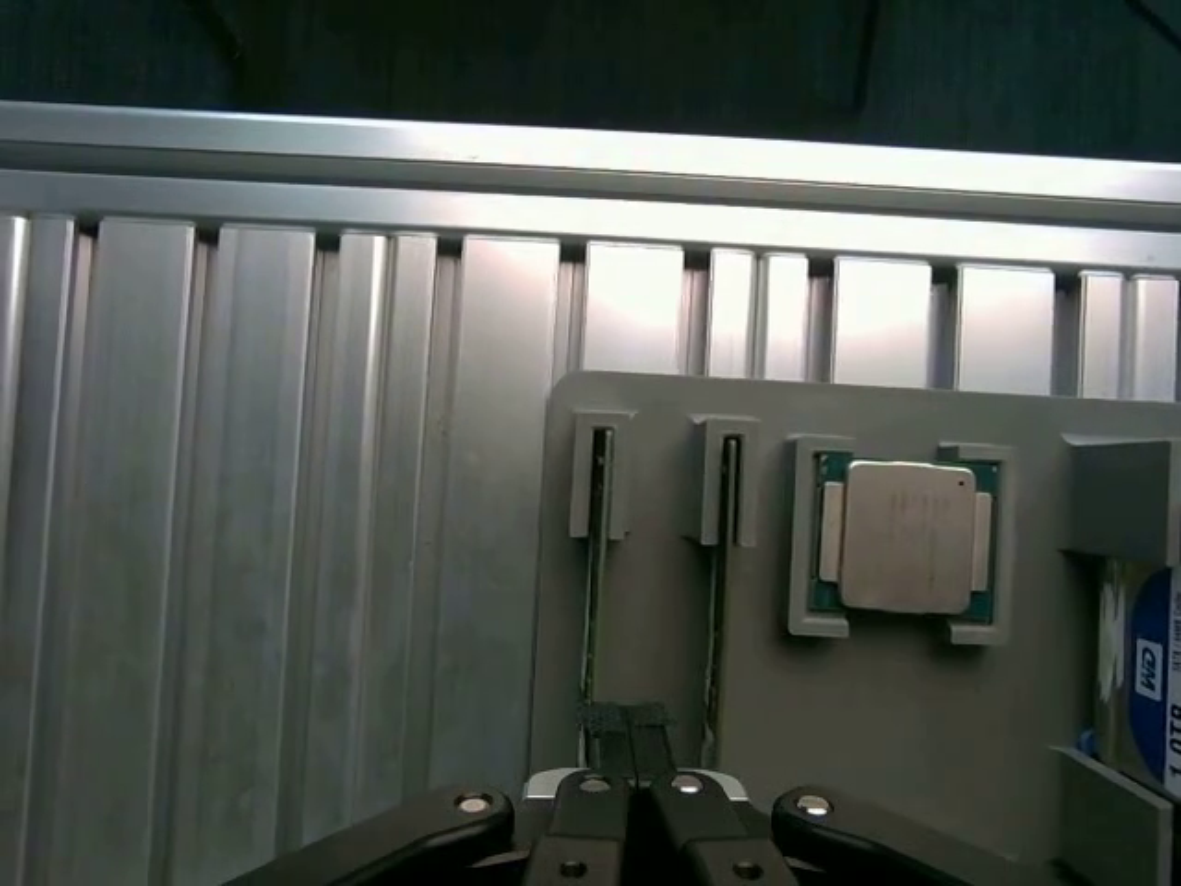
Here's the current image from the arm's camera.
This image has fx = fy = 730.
1. Planning a pinch grasp on the square silver processor at (908, 512): how wide is it?
[a] 6.6 centimetres
[b] 3.7 centimetres
[c] 11.6 centimetres
b
2. Camera-to-grey holder tray at (929, 715) range?
[a] 21.9 centimetres
[b] 13.3 centimetres
[c] 36.0 centimetres
a
3. How far does the square silver processor at (908, 512) lie from the point of view of this shot?
[a] 33.5 centimetres
[b] 12.9 centimetres
[c] 20.8 centimetres
c
